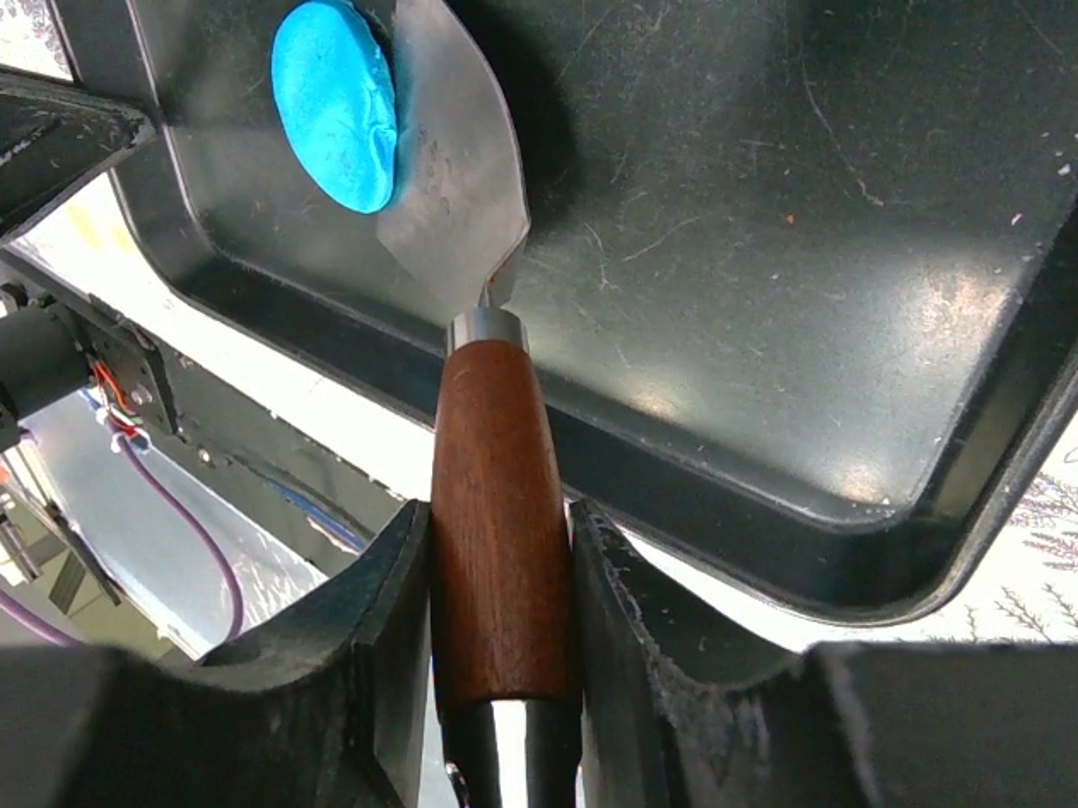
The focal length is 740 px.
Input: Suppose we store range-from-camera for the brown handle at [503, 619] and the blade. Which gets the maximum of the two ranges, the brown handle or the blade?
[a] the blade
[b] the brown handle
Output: a
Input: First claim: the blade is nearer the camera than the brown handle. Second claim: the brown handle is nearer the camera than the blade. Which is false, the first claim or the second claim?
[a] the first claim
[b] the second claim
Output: a
